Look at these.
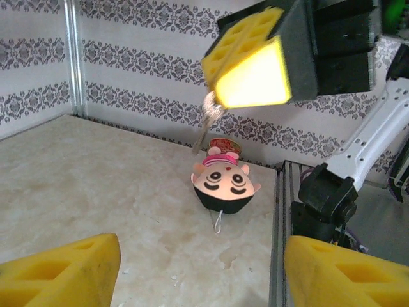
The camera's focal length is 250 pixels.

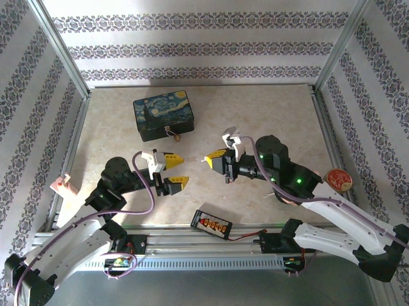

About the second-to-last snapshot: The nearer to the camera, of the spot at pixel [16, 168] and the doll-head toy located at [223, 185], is the doll-head toy located at [223, 185].
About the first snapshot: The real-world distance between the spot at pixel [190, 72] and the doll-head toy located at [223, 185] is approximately 406 mm.
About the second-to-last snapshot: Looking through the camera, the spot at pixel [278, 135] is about 746 mm away.
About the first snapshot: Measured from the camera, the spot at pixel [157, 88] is 794 mm away.
